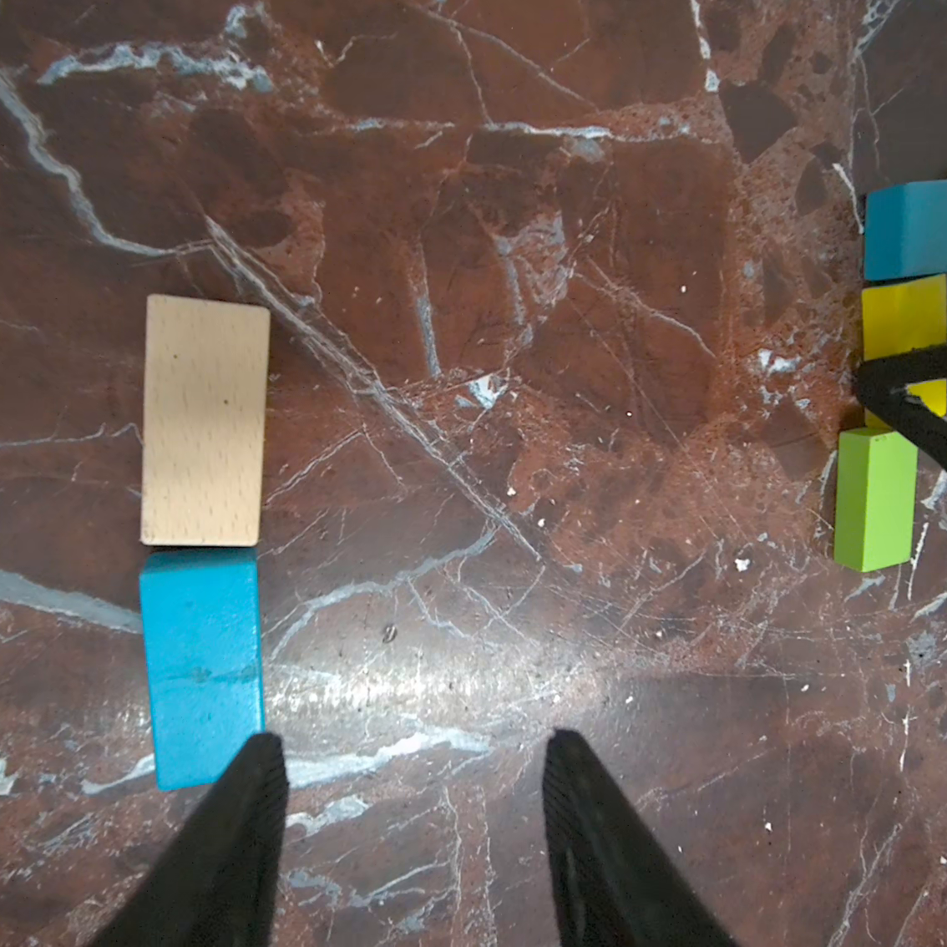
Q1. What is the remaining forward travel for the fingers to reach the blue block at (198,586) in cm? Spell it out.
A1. Five centimetres.

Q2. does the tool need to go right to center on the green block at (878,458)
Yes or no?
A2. Yes.

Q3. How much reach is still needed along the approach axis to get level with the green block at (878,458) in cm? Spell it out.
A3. Twelve centimetres.

